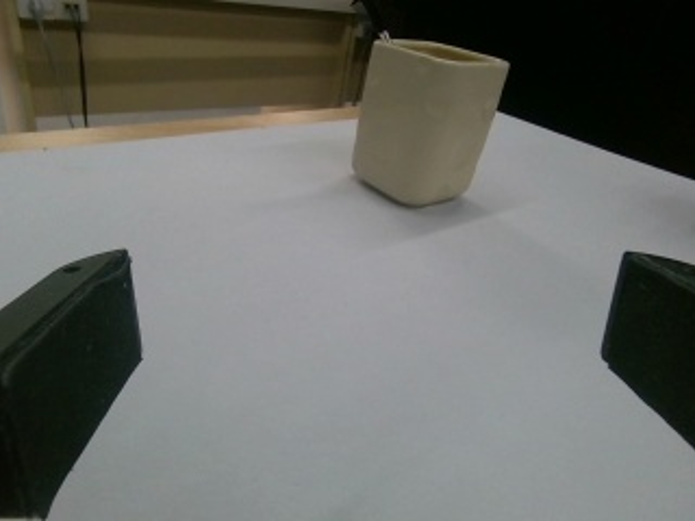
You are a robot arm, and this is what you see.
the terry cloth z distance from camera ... not in this picture
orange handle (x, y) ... orange handle not visible
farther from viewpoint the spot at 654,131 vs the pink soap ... not in this picture
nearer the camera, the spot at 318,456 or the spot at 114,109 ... the spot at 318,456
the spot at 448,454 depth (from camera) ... 0.183m
